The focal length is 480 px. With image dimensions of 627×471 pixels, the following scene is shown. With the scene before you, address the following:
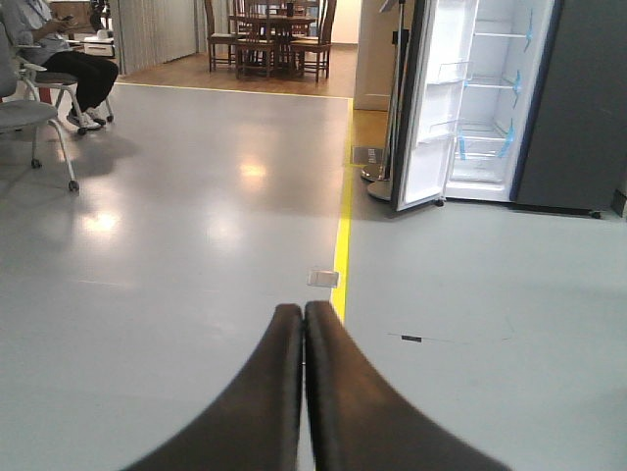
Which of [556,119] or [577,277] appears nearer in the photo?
[577,277]

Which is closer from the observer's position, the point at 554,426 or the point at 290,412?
the point at 290,412

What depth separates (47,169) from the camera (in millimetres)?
2933

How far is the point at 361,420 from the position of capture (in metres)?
0.069

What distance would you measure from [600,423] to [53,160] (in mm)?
3106

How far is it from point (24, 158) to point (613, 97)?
3.324 meters

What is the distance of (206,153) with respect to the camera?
3341 millimetres

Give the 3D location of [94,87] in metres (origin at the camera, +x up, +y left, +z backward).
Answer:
(0.913, 1.505, -3.534)

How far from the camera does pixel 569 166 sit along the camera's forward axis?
100.72 inches

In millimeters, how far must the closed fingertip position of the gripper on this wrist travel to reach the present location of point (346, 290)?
1712

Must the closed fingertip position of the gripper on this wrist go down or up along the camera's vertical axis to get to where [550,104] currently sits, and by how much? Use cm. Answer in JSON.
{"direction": "up", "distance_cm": 55.6}

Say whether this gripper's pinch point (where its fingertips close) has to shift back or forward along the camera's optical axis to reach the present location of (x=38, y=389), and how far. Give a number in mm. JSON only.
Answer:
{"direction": "forward", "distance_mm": 1199}

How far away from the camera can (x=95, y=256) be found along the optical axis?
1995 millimetres

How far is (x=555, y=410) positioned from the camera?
1411 mm

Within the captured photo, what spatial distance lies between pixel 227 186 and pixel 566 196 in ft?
6.076

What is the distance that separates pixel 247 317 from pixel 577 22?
1951 mm

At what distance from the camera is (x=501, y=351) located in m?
1.623

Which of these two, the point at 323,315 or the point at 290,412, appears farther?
the point at 323,315

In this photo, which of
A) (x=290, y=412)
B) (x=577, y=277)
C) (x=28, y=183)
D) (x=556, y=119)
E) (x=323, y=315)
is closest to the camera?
(x=290, y=412)

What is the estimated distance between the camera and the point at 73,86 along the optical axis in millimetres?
3461

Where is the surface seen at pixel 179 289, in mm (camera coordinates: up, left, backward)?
(-279, 448, -1777)

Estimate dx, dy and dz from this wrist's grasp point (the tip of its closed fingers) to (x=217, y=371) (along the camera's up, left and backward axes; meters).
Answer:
(-0.424, 0.243, -1.281)

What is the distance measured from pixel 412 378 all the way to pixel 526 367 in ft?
1.254

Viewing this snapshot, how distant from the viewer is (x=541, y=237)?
2393 mm

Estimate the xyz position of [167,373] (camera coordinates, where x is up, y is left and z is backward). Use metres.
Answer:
(-0.456, 0.386, -1.391)

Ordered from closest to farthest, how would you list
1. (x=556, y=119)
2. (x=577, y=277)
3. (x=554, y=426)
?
(x=554, y=426) → (x=577, y=277) → (x=556, y=119)

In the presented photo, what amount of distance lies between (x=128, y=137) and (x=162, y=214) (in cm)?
148.7
